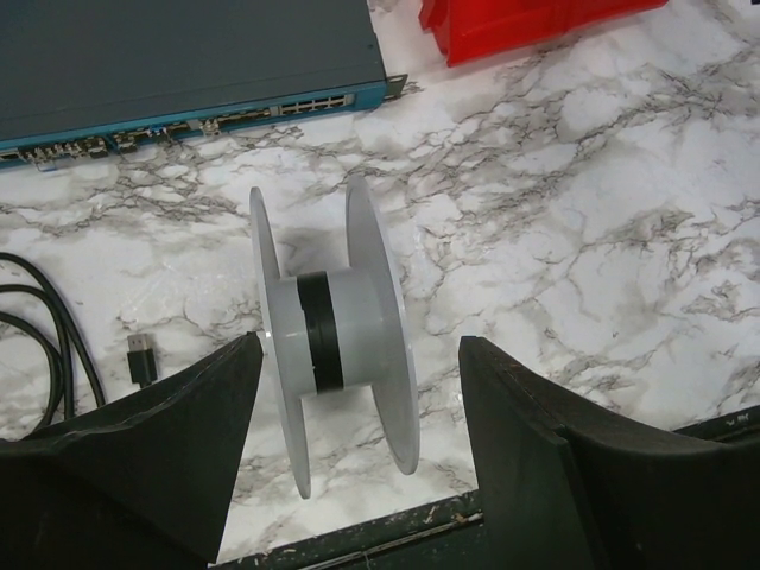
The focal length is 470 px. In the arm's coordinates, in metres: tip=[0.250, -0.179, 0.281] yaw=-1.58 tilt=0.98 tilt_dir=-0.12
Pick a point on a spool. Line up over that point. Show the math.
Spool: pixel (336, 335)
Spot straight below the gripper: (336, 342)
Gap right in the picture ≈ 0.000 m
Gap up in the picture ≈ 0.004 m
Picture right, in the arm's axes = (cos(yaw), sin(yaw)) = (cos(-1.58), sin(-1.58)) = (-0.009, -1.000)
Picture up, in the arm's axes = (-sin(yaw), cos(yaw)) = (1.000, -0.009)
Move = gap right · picture right + gap up · picture up = 0.000 · (-0.009, -1.000) + 0.004 · (1.000, -0.009) = (0.004, 0.000) m
New position = tip + move = (0.250, -0.179) + (0.004, 0.000) = (0.254, -0.179) m
Distance to move = √(0.004² + 0.000²) = 0.004 m
Lined up already (within 0.02 m)? 0.004 < 0.02, so yes
